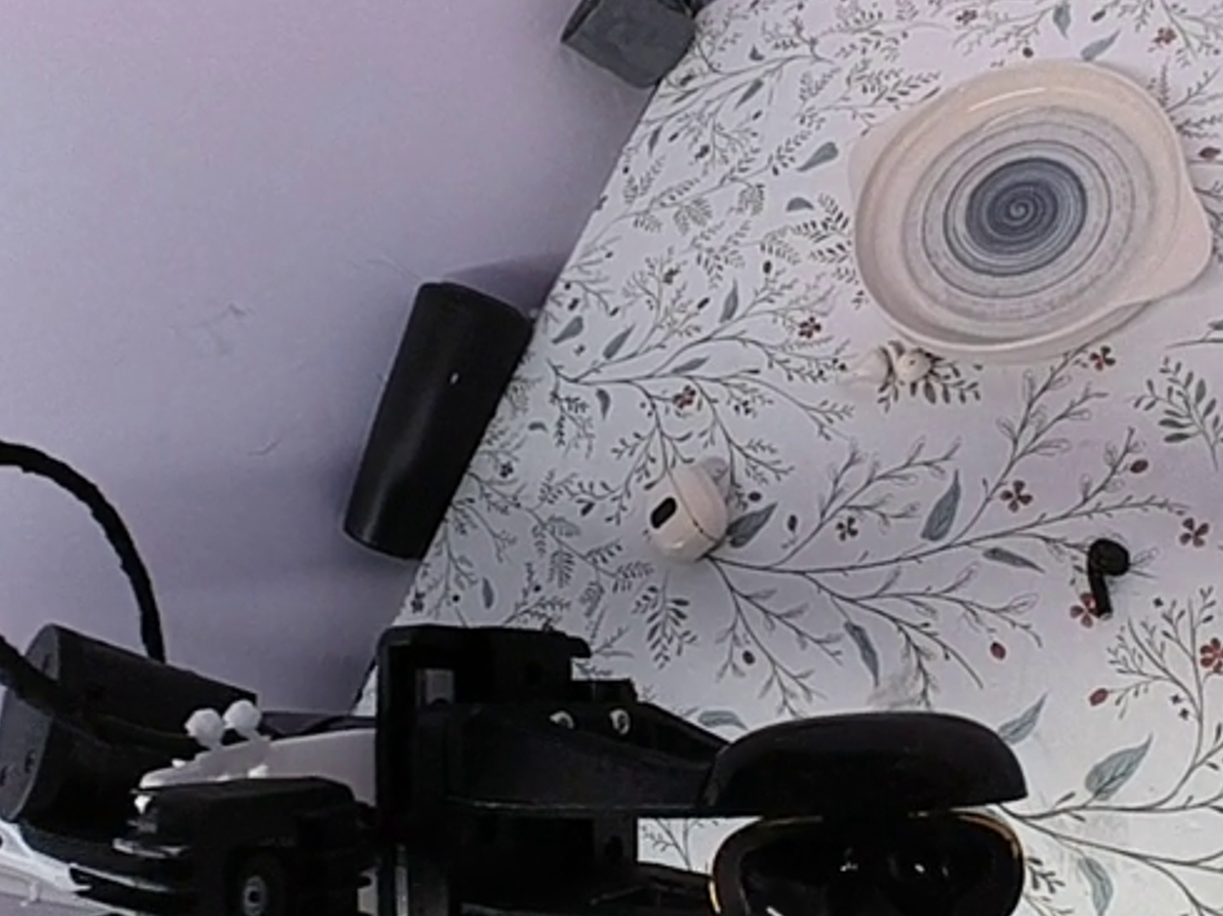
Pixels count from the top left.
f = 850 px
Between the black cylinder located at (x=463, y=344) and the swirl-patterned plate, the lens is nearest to the swirl-patterned plate.
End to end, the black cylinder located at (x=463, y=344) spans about 214 mm.
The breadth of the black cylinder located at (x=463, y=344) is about 82 mm.
